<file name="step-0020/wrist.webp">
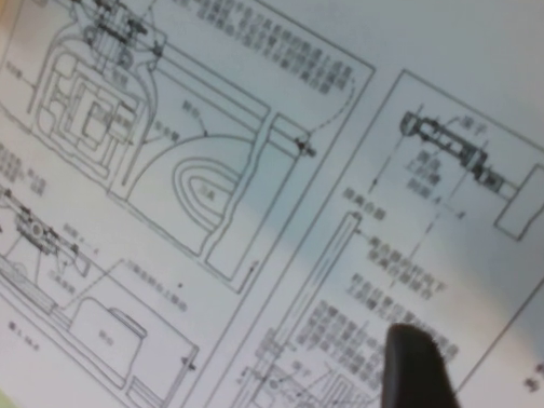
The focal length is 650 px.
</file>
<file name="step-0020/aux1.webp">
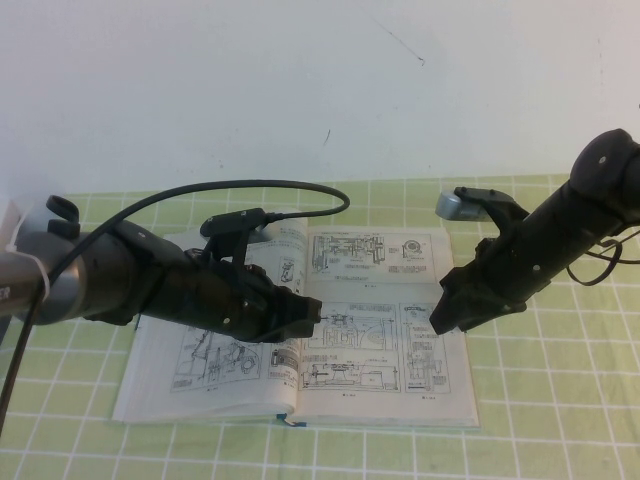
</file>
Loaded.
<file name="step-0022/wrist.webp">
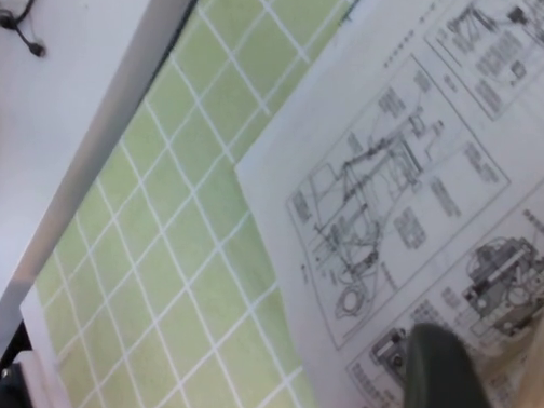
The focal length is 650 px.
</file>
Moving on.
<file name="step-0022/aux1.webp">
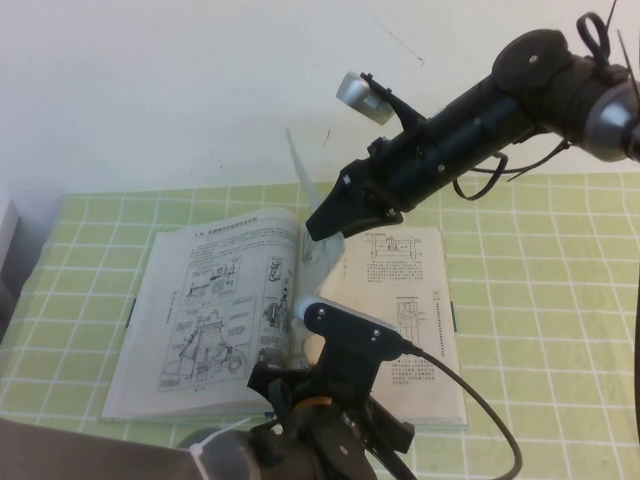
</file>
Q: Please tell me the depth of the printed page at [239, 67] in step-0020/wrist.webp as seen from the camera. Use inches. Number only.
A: 6.2
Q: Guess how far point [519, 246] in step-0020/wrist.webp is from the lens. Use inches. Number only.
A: 5.3
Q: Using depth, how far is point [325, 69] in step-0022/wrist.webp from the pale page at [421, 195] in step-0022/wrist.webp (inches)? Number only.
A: 4.7
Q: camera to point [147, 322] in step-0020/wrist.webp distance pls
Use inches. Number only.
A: 7.1
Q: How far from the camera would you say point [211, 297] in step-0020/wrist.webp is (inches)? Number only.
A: 6.7
